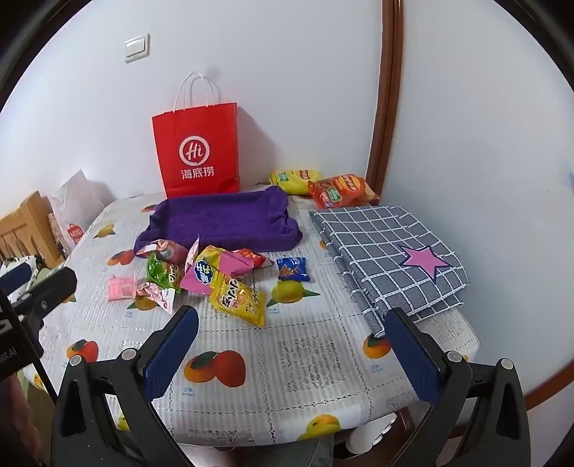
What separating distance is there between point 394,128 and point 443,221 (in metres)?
0.36

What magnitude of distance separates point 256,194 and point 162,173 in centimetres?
28.9

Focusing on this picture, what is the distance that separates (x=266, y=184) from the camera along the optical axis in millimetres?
717

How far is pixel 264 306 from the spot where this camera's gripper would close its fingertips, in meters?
0.21

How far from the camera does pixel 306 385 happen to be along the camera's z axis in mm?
233

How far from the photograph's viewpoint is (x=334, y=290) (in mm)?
361

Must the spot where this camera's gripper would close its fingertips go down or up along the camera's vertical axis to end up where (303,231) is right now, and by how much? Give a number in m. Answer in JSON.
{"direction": "up", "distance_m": 0.065}

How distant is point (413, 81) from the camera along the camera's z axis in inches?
17.87

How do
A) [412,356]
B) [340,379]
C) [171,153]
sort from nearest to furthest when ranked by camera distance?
[412,356] < [340,379] < [171,153]

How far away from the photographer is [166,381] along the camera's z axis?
6.4 centimetres

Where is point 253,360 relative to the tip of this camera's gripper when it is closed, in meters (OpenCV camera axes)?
(-0.051, 0.115, 0.128)

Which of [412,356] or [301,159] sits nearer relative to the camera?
[412,356]

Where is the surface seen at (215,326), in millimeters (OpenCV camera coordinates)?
(-110, 118, 291)

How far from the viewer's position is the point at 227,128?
0.50 m

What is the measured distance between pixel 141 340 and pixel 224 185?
466 millimetres

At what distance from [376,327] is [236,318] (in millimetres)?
205

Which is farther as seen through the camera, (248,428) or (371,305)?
(371,305)

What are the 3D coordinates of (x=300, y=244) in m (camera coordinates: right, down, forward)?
(0.020, 0.000, 0.463)

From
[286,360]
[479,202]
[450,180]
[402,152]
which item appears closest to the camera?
[286,360]

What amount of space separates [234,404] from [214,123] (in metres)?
0.58

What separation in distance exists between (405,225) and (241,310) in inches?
16.93

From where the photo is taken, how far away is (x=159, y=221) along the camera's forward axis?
1.527 ft

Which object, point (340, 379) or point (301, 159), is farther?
point (301, 159)

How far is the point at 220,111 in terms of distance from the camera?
18.31 inches

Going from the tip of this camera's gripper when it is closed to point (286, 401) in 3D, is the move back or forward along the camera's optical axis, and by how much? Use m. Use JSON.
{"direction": "forward", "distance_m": 0.085}

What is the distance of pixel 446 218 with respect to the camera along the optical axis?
1.542 feet

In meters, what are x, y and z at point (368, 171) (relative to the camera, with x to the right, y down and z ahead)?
(0.292, -0.274, 0.771)
